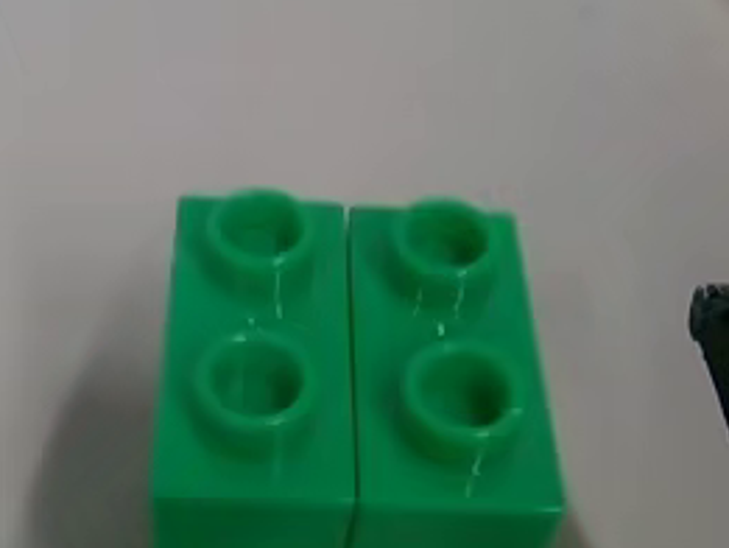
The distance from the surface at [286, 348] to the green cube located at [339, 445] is 0.4 inches.
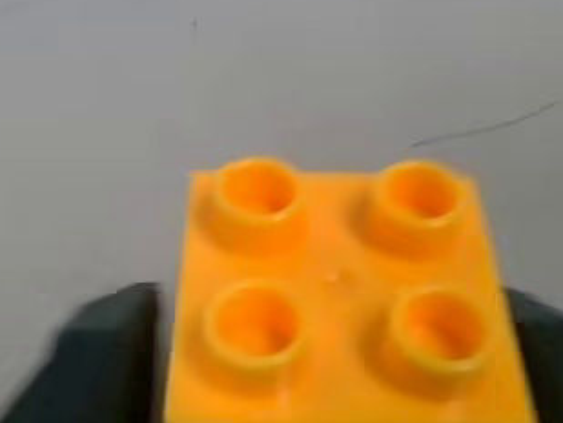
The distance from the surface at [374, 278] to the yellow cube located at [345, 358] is 0.4 inches.
